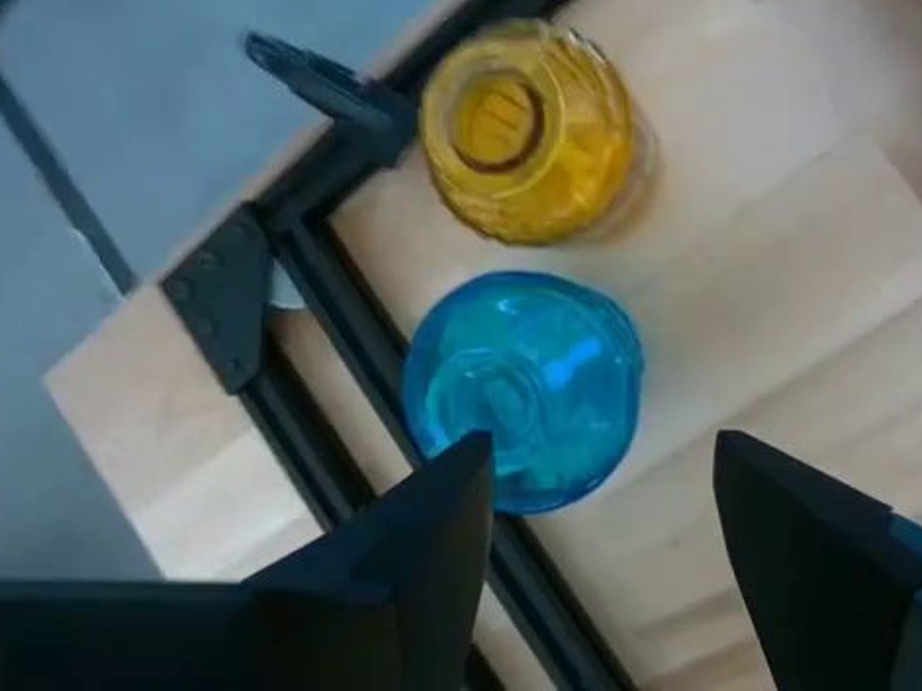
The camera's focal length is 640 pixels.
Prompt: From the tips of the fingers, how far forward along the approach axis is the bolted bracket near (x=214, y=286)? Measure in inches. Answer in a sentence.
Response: The gripper's remaining advance to be level with the bolted bracket near (x=214, y=286) is 6.4 inches.

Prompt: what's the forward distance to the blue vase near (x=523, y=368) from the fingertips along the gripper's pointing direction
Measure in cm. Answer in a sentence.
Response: Ignoring sideways offset, the blue vase near (x=523, y=368) is ahead of the fingertips along the gripper's axis by 6.2 centimeters.

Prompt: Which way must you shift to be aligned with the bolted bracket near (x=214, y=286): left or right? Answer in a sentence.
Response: Compared with the jaws, the bolted bracket near (x=214, y=286) is off to the left.

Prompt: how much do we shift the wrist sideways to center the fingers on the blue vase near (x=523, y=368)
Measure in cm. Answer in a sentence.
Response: Taken left-right from the claw, the blue vase near (x=523, y=368) is located 1.6 centimeters to the left.

